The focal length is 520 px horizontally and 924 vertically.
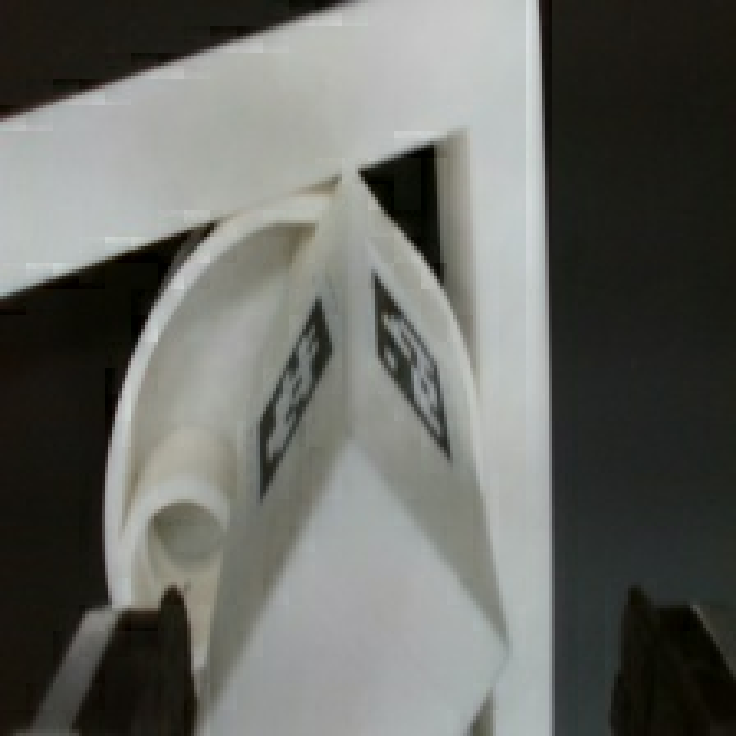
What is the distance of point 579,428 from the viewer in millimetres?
189

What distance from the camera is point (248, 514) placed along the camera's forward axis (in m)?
0.096

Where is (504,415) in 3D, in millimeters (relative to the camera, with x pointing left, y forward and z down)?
(-37, 148, 9)

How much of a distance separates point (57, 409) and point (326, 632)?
113 mm

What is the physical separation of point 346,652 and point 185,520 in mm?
97

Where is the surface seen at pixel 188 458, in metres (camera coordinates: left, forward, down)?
(0.050, 0.142, 0.015)

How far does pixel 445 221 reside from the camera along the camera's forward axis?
15.4 centimetres

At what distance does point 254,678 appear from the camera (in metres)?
0.076

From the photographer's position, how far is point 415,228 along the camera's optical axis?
161mm

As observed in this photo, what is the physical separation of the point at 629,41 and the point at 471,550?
12.4 cm

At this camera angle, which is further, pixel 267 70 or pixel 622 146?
pixel 622 146

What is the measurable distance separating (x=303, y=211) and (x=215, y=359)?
4.2 cm

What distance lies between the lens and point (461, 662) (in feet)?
0.270

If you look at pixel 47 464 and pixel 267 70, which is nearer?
pixel 267 70

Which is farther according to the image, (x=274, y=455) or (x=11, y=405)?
(x=11, y=405)

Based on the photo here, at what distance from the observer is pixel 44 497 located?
0.155 metres

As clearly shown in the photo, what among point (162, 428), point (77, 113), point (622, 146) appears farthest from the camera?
point (622, 146)

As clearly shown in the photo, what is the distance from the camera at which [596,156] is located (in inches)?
6.69

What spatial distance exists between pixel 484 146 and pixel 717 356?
0.123 meters

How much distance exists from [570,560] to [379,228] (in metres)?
0.121

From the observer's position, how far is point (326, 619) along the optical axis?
0.076 m

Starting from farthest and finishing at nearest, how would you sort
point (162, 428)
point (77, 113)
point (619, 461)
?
point (619, 461), point (162, 428), point (77, 113)

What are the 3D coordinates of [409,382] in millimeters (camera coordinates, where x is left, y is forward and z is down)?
(-7, 99, 2)
